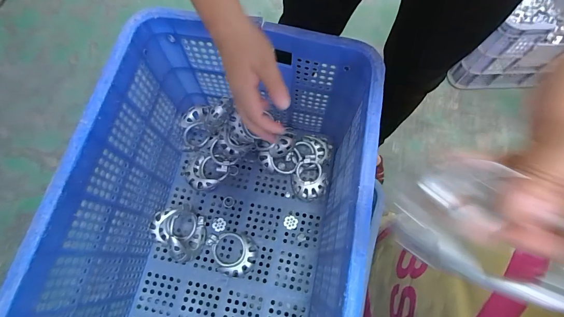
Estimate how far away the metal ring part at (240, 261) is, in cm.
56.1
